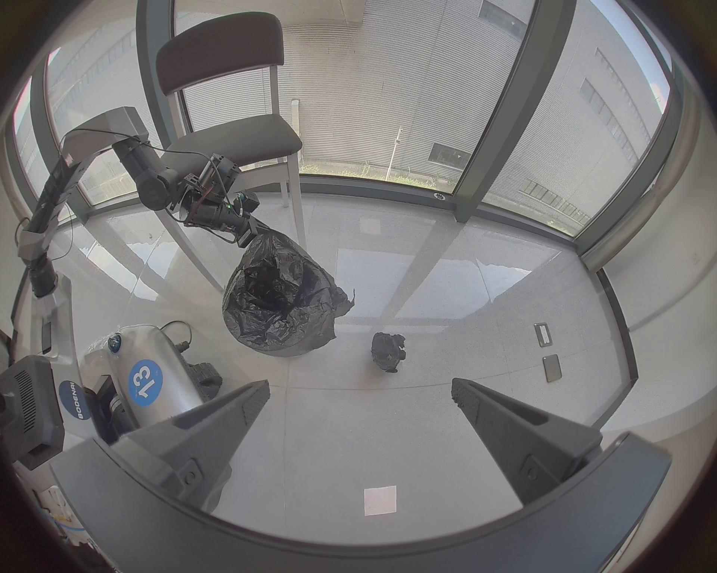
Tell me the depth offset from the surface at (207, 341) to the surface at (505, 238). Give it in inches.
18.3 inches

Measure the straight-line distance from the surface at (505, 238) to the surface at (319, 315). Give it in inches.
47.3 inches

For this image, determine the depth of the surface at (469, 244). Give it in inches.
35.3 inches

In this photo, does the surface at (513, 175) lie less than 54 inches from the point the shot was taken from?
Yes

